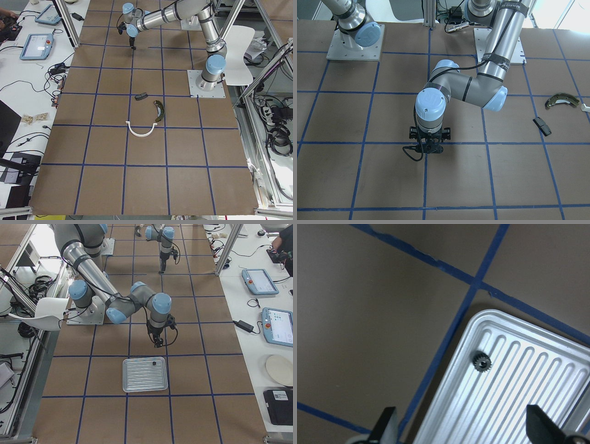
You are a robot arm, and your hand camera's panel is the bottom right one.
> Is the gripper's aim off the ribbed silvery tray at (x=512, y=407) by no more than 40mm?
No
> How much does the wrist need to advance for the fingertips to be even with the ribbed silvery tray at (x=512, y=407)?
12cm
